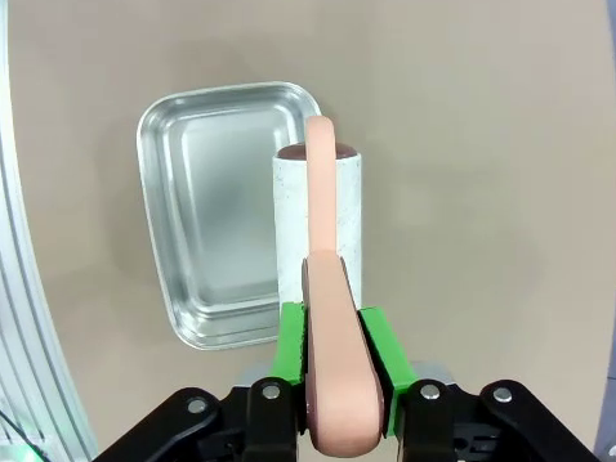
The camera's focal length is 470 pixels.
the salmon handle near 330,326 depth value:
13.3 centimetres
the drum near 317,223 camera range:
18.1 centimetres
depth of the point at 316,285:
15.6 centimetres
